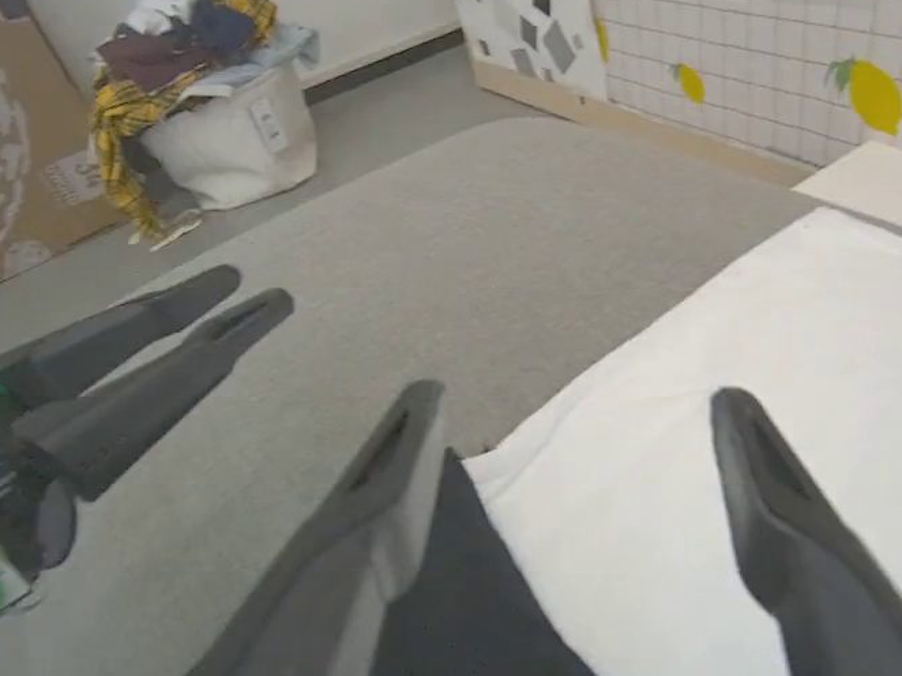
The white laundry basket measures 0.22 meters across.
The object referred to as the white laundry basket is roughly 0.32 meters long.
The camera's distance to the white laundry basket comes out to 1.37 meters.
